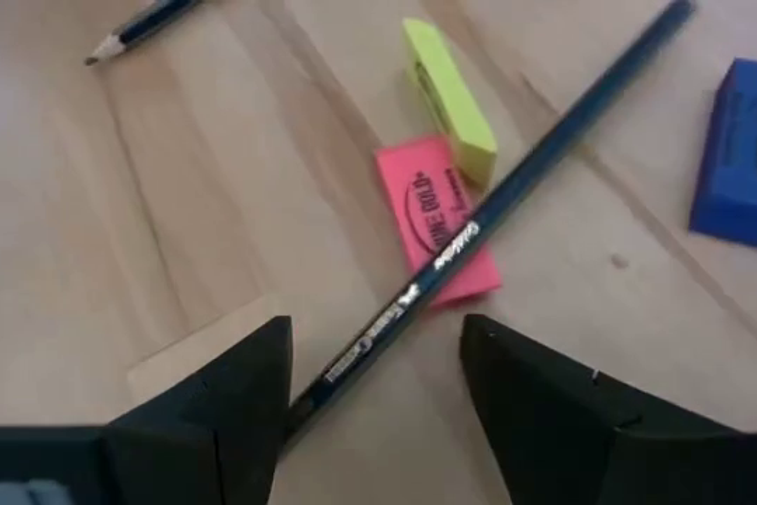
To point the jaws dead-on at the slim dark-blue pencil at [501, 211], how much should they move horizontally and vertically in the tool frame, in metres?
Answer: right 0.033 metres, up 0.024 metres
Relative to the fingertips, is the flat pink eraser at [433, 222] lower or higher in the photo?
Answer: higher
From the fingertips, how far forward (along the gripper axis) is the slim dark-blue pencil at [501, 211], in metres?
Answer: about 0.020 metres
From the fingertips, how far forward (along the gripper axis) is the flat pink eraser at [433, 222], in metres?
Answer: about 0.019 metres
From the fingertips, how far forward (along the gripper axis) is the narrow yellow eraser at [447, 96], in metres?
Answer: about 0.031 metres
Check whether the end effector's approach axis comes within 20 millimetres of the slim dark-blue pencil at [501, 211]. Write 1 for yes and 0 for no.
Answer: 0
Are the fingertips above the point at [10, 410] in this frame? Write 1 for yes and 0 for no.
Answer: 1
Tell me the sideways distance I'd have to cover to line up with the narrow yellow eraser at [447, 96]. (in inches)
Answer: right 0.7 inches
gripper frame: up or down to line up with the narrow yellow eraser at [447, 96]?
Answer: up
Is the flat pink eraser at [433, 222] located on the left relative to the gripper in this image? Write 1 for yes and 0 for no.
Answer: 0
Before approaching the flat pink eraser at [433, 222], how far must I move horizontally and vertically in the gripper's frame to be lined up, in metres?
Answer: right 0.015 metres, up 0.021 metres
